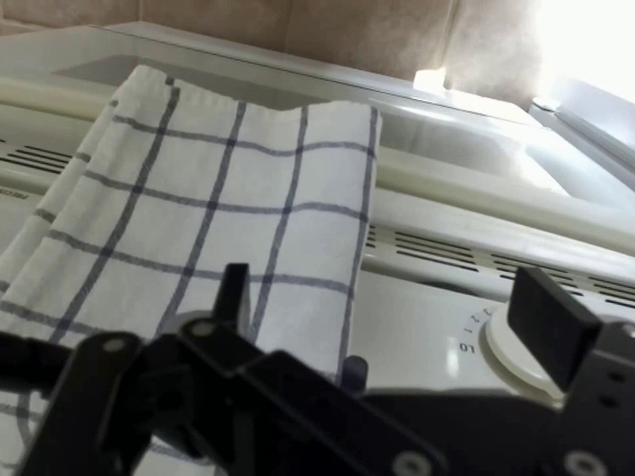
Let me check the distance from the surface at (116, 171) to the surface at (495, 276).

222 mm

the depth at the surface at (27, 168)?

283 mm

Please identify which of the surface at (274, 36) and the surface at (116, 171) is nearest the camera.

the surface at (116, 171)

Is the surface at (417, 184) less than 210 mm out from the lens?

no

